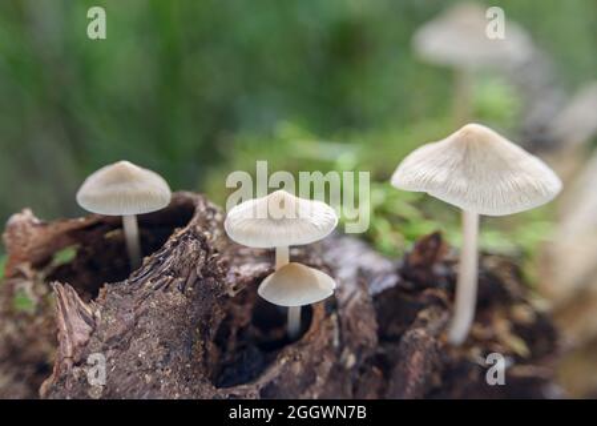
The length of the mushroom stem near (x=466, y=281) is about 1.0 inches.
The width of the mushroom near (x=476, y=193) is 1.1 inches.
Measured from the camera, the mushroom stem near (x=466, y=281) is 7.9 inches away.
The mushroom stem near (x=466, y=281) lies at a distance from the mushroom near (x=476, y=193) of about 1.2 inches.
